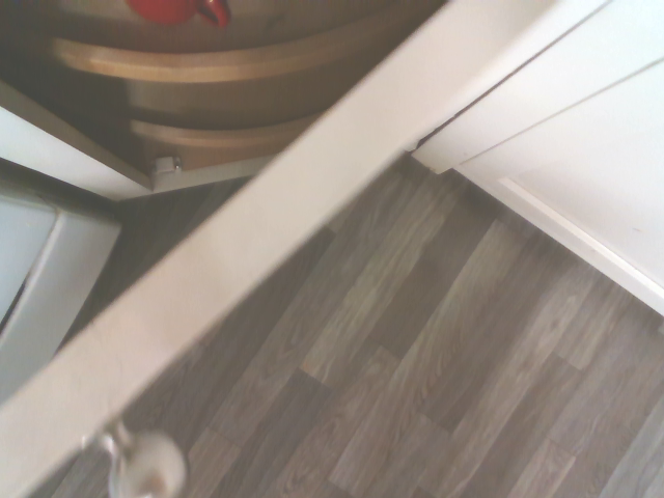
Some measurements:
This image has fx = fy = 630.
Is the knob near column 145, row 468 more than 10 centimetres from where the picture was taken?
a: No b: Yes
b

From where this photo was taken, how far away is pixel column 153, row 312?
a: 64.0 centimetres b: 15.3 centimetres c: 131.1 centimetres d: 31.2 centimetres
b

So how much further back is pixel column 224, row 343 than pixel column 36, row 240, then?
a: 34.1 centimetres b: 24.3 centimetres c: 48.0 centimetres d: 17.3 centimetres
a

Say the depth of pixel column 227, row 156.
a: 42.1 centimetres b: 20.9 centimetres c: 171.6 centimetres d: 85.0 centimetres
d

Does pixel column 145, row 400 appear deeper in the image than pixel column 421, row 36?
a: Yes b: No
a

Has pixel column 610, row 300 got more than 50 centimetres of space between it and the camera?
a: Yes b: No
a

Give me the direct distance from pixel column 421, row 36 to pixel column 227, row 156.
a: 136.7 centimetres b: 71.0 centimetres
b

